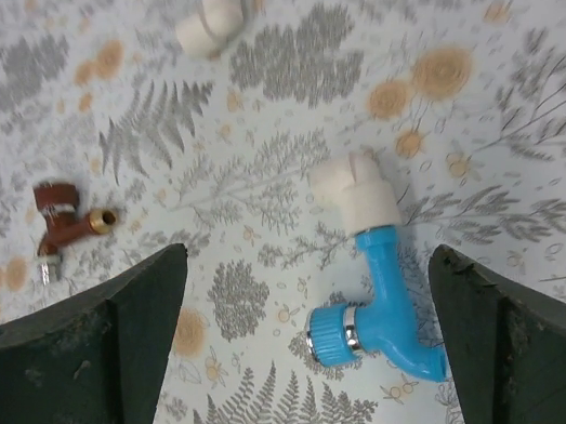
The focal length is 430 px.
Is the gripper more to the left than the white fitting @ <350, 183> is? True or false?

true

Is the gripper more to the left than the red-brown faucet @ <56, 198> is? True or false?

false

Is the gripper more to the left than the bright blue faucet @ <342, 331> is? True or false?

true

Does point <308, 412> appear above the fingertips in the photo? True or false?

false

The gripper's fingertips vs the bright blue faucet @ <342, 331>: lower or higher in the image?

higher

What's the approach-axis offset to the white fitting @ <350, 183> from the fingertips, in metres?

0.104 metres

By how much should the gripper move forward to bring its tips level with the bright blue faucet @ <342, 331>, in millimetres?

24 millimetres

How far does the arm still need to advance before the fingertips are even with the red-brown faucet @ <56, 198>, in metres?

0.196 metres

